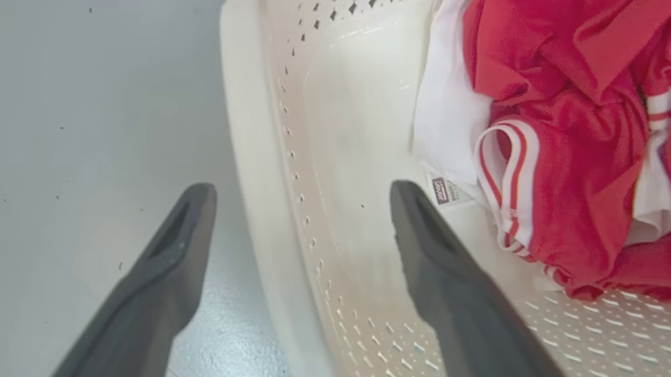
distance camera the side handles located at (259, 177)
98mm

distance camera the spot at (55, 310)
242mm

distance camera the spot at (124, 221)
245mm

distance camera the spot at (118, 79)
236mm

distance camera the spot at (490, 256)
260mm

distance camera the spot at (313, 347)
104mm

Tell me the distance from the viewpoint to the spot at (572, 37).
209mm

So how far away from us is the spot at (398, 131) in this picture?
254mm

